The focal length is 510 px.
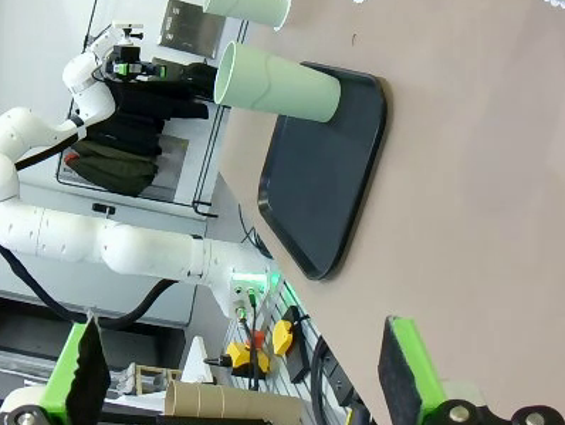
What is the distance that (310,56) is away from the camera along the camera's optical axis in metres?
0.822

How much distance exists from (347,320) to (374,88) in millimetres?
270

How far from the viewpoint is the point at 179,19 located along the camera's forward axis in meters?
4.086

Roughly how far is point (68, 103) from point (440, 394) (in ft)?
14.802

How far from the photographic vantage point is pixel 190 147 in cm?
452.0

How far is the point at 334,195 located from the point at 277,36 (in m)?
0.489

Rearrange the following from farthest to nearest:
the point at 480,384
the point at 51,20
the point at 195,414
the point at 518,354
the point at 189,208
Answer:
the point at 189,208, the point at 51,20, the point at 195,414, the point at 480,384, the point at 518,354

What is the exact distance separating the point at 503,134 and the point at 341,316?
289 mm

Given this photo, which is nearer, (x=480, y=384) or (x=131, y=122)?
(x=480, y=384)

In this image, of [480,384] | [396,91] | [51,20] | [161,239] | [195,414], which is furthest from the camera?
[51,20]

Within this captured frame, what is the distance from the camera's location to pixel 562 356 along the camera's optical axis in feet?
0.991

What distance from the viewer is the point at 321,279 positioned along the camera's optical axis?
0.648m

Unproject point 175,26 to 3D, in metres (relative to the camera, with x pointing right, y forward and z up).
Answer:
(-0.892, 4.099, 1.578)

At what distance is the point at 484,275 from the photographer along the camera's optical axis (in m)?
0.390

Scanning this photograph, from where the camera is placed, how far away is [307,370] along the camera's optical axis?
3.072 feet

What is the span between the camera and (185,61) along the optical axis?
4.220 meters

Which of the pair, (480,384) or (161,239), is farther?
(161,239)

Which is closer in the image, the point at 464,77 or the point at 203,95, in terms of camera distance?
the point at 464,77

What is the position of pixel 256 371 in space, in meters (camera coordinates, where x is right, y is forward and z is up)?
(-0.053, 1.091, -0.349)

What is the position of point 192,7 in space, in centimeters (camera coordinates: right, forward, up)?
(-74.5, 408.3, 173.6)

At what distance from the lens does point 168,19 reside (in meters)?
4.064

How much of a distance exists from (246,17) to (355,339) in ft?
2.313

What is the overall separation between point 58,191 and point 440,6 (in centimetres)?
434.2
